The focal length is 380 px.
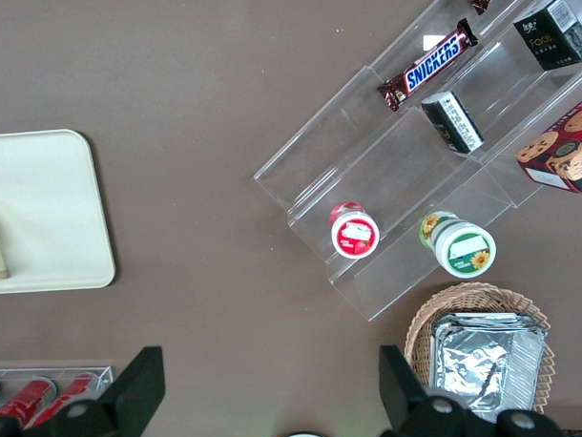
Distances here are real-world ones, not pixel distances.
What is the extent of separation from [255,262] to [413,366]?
317 mm

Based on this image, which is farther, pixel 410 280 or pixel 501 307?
pixel 501 307

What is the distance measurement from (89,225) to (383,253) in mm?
472

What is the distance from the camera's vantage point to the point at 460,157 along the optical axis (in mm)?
560

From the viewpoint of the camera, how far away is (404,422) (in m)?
0.102

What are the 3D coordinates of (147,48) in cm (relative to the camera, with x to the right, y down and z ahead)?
(-20.8, -24.8, 55.7)

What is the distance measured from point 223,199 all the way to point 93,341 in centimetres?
35.5

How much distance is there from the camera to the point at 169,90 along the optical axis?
57.0 centimetres

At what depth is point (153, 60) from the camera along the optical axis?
1.841ft

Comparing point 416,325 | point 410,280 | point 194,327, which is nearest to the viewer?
point 410,280

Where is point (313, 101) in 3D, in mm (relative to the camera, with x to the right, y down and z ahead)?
(33, -174, 561)

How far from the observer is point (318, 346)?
66.0 centimetres

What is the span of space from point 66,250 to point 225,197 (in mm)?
284

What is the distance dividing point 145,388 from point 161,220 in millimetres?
523

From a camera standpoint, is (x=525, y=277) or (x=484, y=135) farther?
(x=525, y=277)

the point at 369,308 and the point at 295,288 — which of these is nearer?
the point at 369,308

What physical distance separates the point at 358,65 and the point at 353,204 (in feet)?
0.750

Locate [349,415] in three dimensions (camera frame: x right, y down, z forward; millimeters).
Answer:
(107, 359, 690)

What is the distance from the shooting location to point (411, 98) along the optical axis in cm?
53.1

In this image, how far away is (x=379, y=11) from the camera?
527 mm

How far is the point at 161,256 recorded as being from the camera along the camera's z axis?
635 mm

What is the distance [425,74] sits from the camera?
471 mm

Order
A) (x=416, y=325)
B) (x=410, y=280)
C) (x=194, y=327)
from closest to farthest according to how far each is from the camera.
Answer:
(x=410, y=280) → (x=416, y=325) → (x=194, y=327)
